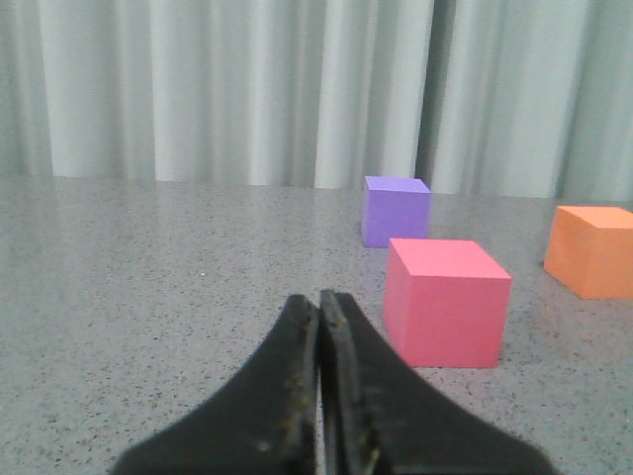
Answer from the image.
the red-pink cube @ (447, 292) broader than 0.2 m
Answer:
no
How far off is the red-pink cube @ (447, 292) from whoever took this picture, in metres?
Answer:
0.285
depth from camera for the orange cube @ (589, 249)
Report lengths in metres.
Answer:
0.395
